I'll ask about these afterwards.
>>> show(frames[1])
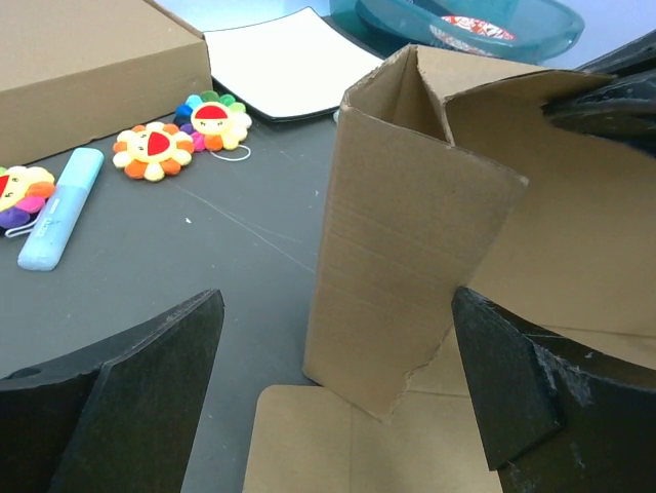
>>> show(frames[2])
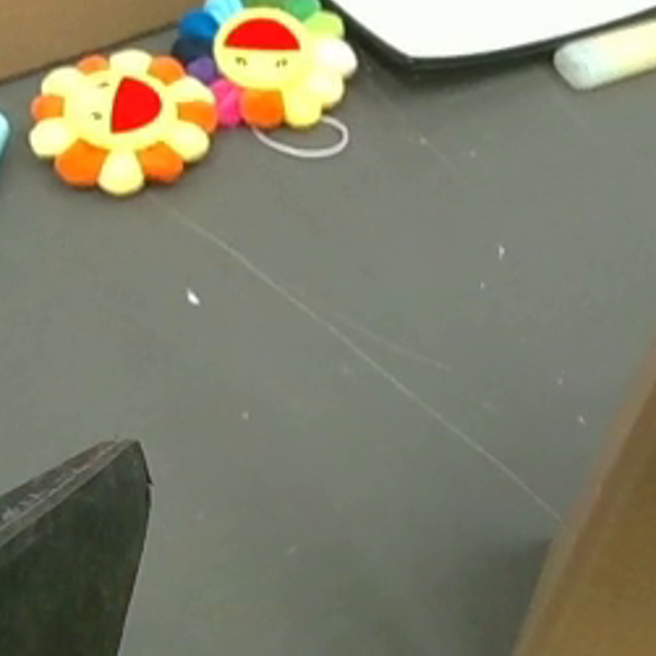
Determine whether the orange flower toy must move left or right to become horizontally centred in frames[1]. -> right
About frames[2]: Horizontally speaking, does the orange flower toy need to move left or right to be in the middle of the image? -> right
